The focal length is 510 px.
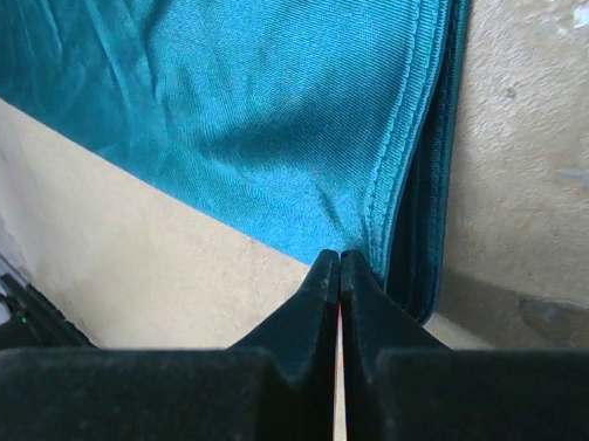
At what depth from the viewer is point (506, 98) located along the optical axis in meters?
0.095

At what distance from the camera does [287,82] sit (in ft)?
0.452

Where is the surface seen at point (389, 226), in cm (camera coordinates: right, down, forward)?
(2.4, 0.1, 12.6)

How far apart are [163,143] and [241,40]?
0.072 meters

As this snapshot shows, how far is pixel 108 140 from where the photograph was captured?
23.5 centimetres

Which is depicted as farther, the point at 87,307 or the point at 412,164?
the point at 87,307

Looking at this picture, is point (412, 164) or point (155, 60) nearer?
point (412, 164)

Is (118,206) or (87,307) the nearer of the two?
(118,206)

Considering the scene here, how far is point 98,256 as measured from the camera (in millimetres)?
342

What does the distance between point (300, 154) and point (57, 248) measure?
1.068 feet

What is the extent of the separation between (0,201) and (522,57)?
1.646 feet

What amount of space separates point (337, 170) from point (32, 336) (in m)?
0.515

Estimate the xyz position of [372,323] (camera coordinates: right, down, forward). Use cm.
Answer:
(1.4, 1.8, 8.8)

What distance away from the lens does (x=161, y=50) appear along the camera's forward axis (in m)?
0.176

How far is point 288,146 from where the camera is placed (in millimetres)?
149

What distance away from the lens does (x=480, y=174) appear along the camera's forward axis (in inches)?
4.23

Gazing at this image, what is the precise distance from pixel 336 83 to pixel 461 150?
0.119 ft

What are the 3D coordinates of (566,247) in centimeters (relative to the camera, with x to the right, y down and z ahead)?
(5.6, 0.6, 10.0)

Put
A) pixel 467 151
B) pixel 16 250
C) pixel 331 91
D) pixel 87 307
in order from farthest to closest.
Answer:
pixel 16 250 > pixel 87 307 > pixel 331 91 > pixel 467 151

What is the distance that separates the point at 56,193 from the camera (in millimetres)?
346

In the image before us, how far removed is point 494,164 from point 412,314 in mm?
52

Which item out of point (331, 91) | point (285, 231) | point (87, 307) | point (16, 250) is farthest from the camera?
point (16, 250)

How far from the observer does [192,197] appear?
20.4 centimetres
